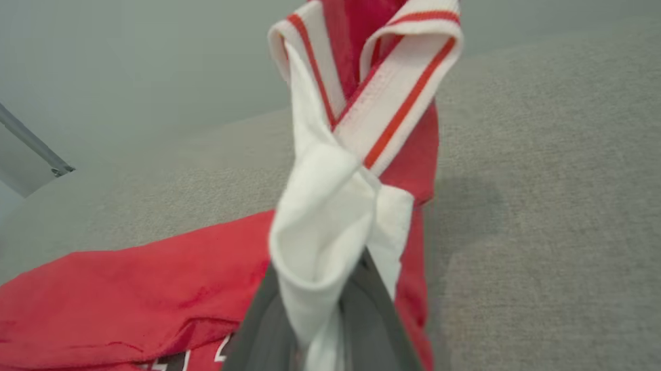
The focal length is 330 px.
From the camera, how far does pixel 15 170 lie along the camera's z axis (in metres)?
0.836

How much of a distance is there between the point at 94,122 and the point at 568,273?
0.967m

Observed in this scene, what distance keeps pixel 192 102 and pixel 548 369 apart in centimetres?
73.8

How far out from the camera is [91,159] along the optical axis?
0.888 m

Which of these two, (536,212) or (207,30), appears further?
(207,30)

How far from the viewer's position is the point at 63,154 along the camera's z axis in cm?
89.9

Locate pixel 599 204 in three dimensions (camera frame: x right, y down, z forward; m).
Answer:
(0.117, 0.008, 0.149)

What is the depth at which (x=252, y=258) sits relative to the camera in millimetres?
177

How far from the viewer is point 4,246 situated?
366mm

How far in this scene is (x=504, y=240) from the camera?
5.97 inches

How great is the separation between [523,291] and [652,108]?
13.0 centimetres

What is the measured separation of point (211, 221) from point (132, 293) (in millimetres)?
69

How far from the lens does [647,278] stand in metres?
0.123

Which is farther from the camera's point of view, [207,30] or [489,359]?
[207,30]

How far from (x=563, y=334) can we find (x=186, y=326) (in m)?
0.159

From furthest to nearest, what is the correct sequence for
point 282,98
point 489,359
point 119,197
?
point 282,98
point 119,197
point 489,359

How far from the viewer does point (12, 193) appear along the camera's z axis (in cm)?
81.3

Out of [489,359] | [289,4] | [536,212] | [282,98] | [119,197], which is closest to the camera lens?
[489,359]

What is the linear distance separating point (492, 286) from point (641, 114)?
128mm

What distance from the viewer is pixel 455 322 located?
0.440ft

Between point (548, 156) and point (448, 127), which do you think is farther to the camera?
point (448, 127)

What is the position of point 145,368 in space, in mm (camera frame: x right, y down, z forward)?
(-91, 91, 155)

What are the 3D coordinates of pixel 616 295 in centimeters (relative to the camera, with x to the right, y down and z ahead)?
(10.3, 4.0, 12.3)
